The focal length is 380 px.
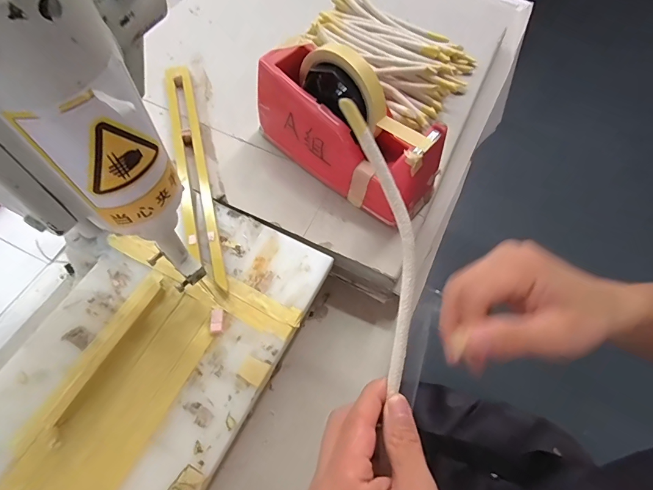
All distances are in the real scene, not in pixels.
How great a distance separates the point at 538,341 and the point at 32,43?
0.942 feet

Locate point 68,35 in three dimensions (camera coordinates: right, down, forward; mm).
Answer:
(-91, -74, 135)

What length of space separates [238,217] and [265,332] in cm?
12.5

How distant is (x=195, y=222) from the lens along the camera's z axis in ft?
1.259

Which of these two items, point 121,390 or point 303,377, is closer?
point 121,390

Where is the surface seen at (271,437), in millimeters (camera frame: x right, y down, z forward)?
(-52, 182, 361)

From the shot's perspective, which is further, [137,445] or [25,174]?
[137,445]

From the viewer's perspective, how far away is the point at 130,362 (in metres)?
0.324

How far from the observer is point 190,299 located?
35.4 cm

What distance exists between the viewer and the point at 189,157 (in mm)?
428

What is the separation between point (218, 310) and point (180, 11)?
450 mm

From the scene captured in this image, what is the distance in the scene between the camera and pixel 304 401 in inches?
14.75

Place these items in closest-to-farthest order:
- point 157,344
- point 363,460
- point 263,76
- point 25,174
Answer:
point 25,174, point 363,460, point 157,344, point 263,76

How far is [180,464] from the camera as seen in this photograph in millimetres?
295

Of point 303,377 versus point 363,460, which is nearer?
point 363,460

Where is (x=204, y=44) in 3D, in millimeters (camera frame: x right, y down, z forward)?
(-165, -269, 515)

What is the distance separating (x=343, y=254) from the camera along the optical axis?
1.253 ft

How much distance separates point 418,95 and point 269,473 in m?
0.434

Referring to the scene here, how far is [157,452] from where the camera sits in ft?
0.981

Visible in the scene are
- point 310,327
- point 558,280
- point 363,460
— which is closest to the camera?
point 363,460

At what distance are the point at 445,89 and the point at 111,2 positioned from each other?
1.231ft

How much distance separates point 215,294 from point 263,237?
0.243 ft

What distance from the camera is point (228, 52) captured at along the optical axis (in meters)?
0.516
